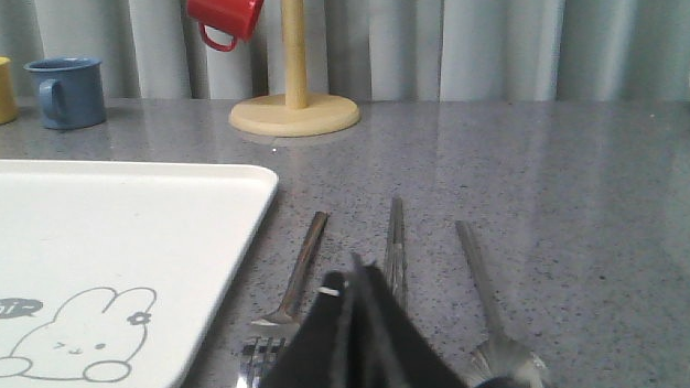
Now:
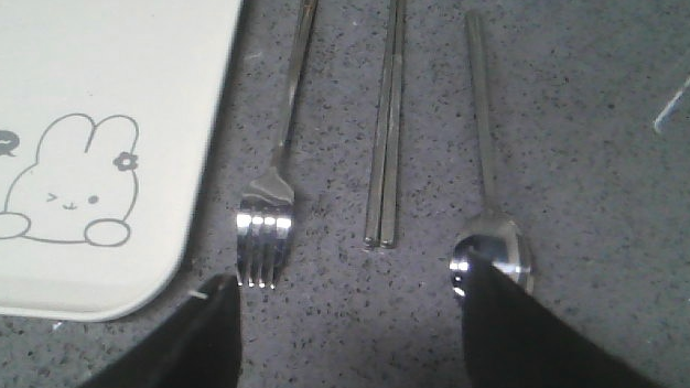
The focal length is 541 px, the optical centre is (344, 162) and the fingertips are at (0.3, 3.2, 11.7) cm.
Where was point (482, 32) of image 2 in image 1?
[471, 232]
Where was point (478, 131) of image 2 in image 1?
[480, 294]
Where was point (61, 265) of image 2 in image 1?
out of view
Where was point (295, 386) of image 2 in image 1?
out of view
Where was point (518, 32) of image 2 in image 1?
[504, 233]
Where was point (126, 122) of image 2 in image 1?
[146, 292]
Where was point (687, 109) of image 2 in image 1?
[675, 279]
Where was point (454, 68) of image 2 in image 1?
[451, 255]
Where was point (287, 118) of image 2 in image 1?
[297, 286]
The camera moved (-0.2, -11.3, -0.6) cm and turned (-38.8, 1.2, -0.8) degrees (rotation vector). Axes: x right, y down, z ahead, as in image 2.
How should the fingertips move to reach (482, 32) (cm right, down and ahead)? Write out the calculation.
In image 1: (471, 232)
Lens distortion: small
Without the rotation = (471, 232) rotated by (38.8, -1.2, 0.8) degrees = (480, -166)
Disparity in y = -166 - 32 = -198 px
Pixels from centre = -166 - 162 = -328 px
Depth = (focal length × move down - pixels from centre × move ahead) / disparity = (541 × (-11.3) - (-328) × (-0.6)) / (-198) = (-6113.3 - 196.8) / (-198) = -6310.1 / (-198) = 31.9 cm
Right of the camera = (x - centre x) × depth / focal length = (482 - 344) × 31.9 / 541 = 8.1 cm
Down from the camera = (y - centre y) × depth / focal length = (32 - 162) × 31.9 / 541 = -7.7 cm
Offset = (right, down, depth) - fingertips = (8.1, -7.7, 31.9) - (0.3, 3.2, 11.7) = (7.8, -10.9, 20.2) cm
Would the fingertips close on that exact spot? no
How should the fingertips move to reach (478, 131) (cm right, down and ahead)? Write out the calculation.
In image 1: (480, 294)
Lens distortion: small
Without the rotation = (480, 294) rotated by (38.8, -1.2, 0.8) degrees = (478, -89)
Disparity in y = -89 - 131 = -220 px
Pixels from centre = -89 - 162 = -251 px
Depth = (focal length × move down - pixels from centre × move ahead) / disparity = (541 × (-11.3) - (-251) × (-0.6)) / (-220) = (-6113.3 - 150.6) / (-220) = -6263.9 / (-220) = 28.5 cm
Right of the camera = (x - centre x) × depth / focal length = (478 - 344) × 28.5 / 541 = 7.1 cm
Down from the camera = (y - centre y) × depth / focal length = (131 - 162) × 28.5 / 541 = -1.6 cm
Offset = (right, down, depth) - fingertips = (7.1, -1.6, 28.5) - (0.3, 3.2, 11.7) = (6.8, -4.8, 16.8) cm
Would the fingertips close on that exact spot? no
